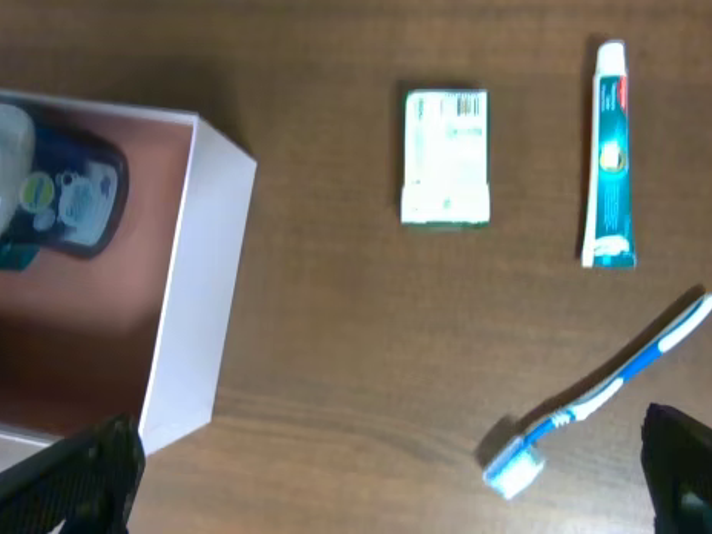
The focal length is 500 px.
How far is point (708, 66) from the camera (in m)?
0.342
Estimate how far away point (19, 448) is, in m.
0.366
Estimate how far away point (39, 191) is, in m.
0.287
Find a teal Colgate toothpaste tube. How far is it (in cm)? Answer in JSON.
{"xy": [606, 250], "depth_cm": 32.5}
